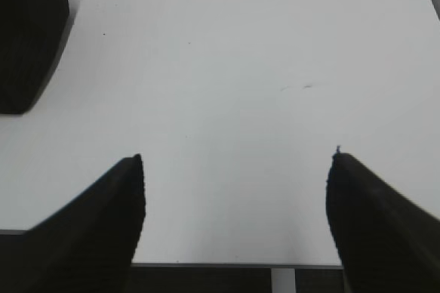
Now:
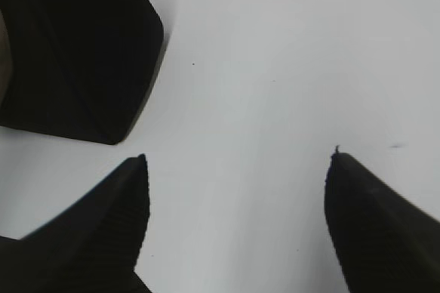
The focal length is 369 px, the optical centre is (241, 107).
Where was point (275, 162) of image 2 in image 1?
[198, 115]
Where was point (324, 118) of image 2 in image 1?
[242, 71]
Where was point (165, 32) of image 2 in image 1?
[71, 8]
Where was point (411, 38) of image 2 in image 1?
[312, 0]
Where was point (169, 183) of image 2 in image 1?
[84, 147]
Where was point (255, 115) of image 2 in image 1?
[173, 75]
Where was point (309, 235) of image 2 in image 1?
[237, 175]
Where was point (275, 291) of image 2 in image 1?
[208, 233]
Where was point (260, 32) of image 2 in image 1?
[171, 3]
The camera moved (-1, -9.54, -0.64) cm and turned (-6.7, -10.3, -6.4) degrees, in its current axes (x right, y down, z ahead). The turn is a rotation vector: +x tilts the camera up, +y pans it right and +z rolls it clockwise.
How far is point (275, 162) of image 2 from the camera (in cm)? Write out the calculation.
In image 1: (198, 115)
Lens distortion: small
Corrected for the turn = (198, 115) rotated by (6.7, 10.3, 6.4) degrees = (266, 71)
Shift in y = 71 − 162 = -91 px
Pixels from centre = 71 − 107 = -36 px
Depth = (focal length × move down − pixels from centre × move ahead) ÷ shift = (369 × (-9.54) − (-36) × (-0.64)) ÷ (-91) = (-3520.26 − 23.04) ÷ (-91) = -3543.3 ÷ (-91) = 38.9 cm
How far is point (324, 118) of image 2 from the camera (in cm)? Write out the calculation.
In image 1: (242, 71)
Lens distortion: small
Corrected for the turn = (242, 71) rotated by (6.7, 10.3, 6.4) degrees = (316, 30)
Shift in y = 30 − 118 = -88 px
Pixels from centre = 30 − 107 = -77 px
Depth = (focal length × move down − pixels from centre × move ahead) ÷ shift = (369 × (-9.54) − (-77) × (-0.64)) ÷ (-88) = (-3520.26 − 49.28) ÷ (-88) = -3569.54 ÷ (-88) = 40.6 cm
